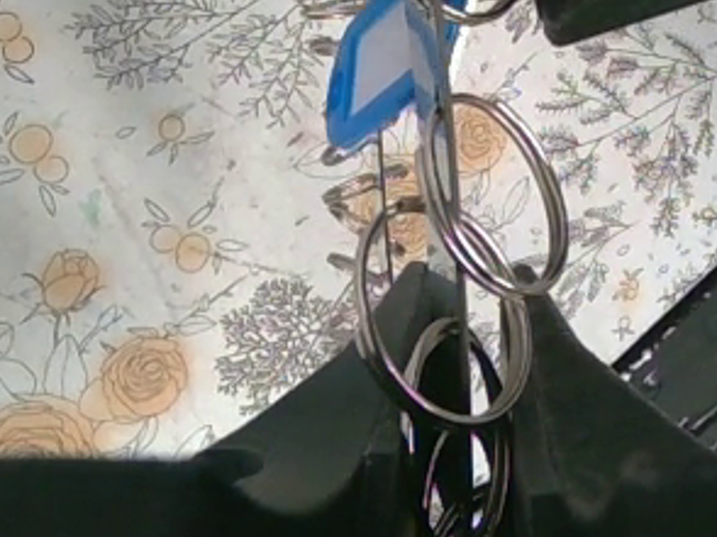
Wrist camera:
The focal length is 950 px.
**Need depth of point column 52, row 294 from the camera.
A. 15.4 cm B. 7.6 cm C. 31.4 cm**
C. 31.4 cm

**closer to camera: point column 588, row 289 or point column 320, row 52?
A. point column 320, row 52 B. point column 588, row 289**
A. point column 320, row 52

**What's the z-distance of point column 130, row 59 from the camera?
A. 31.6 cm B. 17.6 cm**
A. 31.6 cm

**How far back from the lens is point column 706, row 30?
A. 344.2 cm B. 82.4 cm C. 168.4 cm D. 40.3 cm**
D. 40.3 cm

